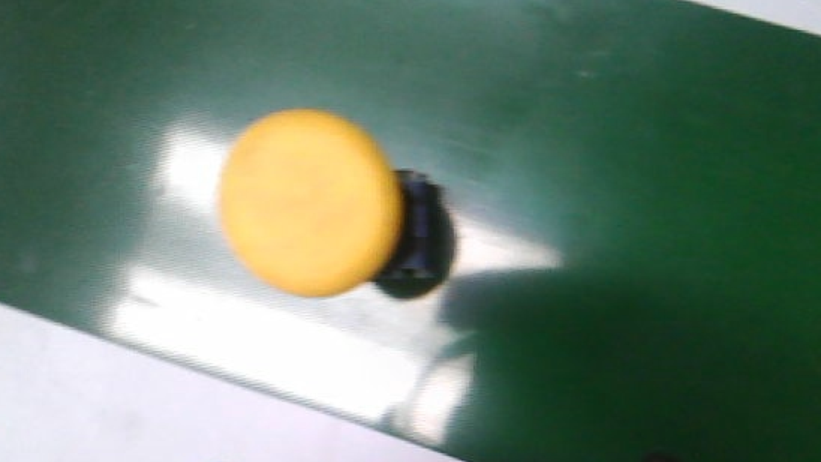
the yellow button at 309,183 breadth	3.6 centimetres
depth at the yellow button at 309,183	14.2 centimetres
